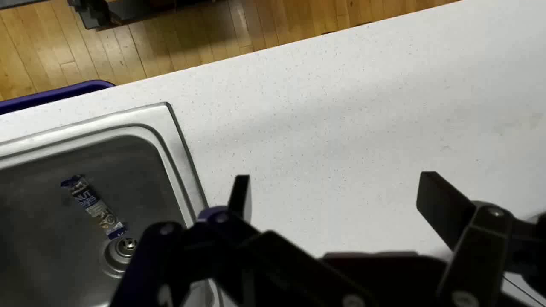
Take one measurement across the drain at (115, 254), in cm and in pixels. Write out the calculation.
Physical span ≈ 9.5 cm
Edge pixels: (106, 273), (124, 236)
Apparent span = √((124 - 106)² + (273 - 236)²) = 41 px
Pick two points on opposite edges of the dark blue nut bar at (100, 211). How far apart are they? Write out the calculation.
Physical span ≈ 16.1 cm
Edge pixels: (70, 178), (121, 234)
Apparent span = √((121 - 70)² + (234 - 178)²) = 76 px
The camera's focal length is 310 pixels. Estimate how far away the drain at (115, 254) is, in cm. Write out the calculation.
Distance = focal length × physical span / apparent span = 310 × 9.5 / 41 = 71.8 cm
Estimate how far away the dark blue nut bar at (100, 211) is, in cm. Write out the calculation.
Distance = focal length × physical span / apparent span = 310 × 16.1 / 76 = 65.7 cm
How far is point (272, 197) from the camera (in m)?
0.619
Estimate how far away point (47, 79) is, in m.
1.221
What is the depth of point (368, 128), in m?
0.626
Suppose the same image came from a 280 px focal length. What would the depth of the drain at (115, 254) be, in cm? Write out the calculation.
Distance = focal length × physical span / apparent span = 280 × 9.5 / 41 = 64.9 cm
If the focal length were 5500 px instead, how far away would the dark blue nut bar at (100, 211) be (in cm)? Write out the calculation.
Distance = focal length × physical span / apparent span = 5500 × 16.1 / 76 = 1165.1 cm
